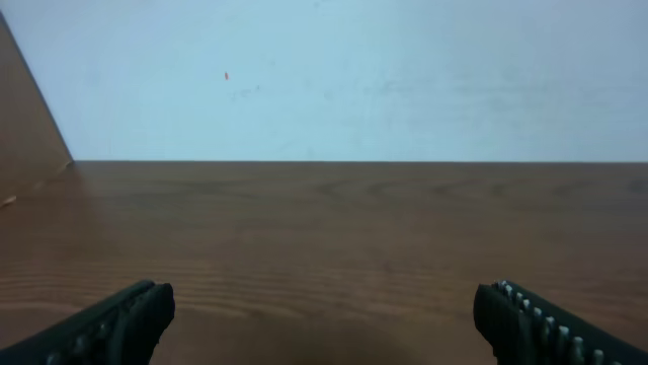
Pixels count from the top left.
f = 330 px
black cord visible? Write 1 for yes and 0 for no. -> 0
Does this frame include the plain pale wall? Write 1 for yes and 0 for no. -> 1
Which is the closer of the two, point (591, 92) or point (328, 317)? Reply in plain English. -> Point (328, 317) is closer.
